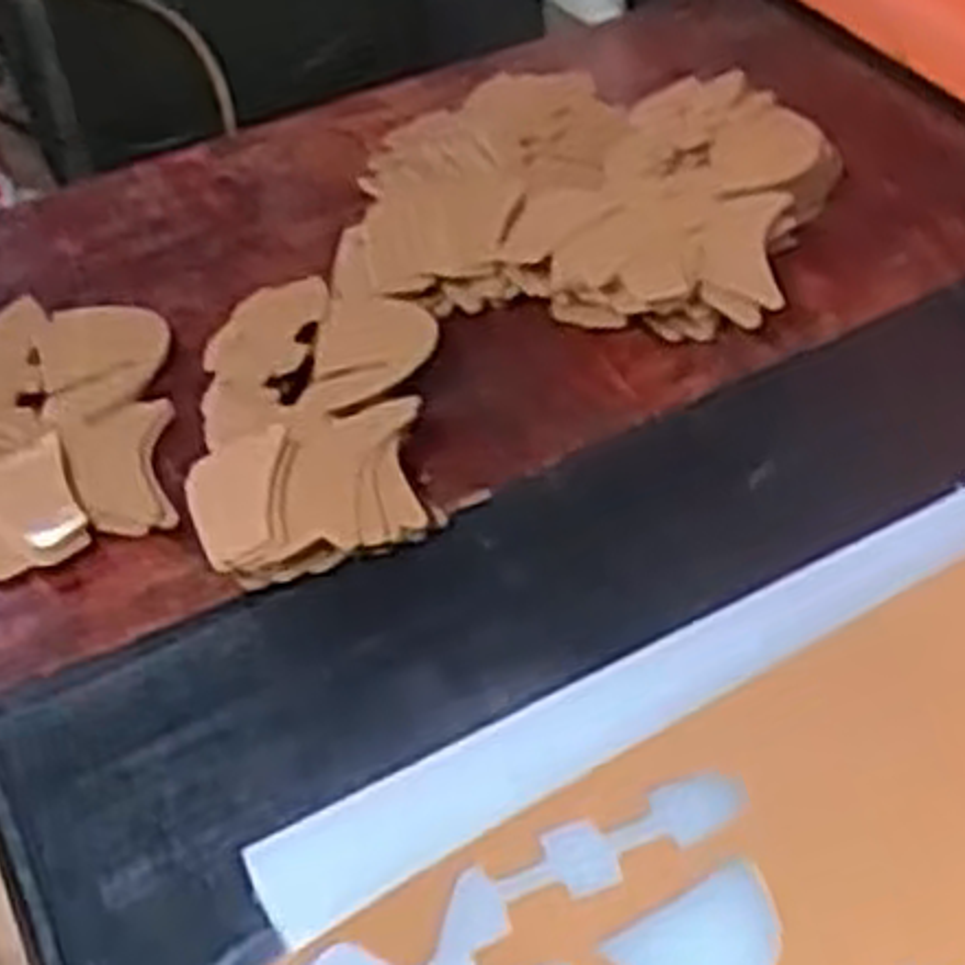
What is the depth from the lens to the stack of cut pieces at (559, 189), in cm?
93.1
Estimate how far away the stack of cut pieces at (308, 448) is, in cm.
80.7
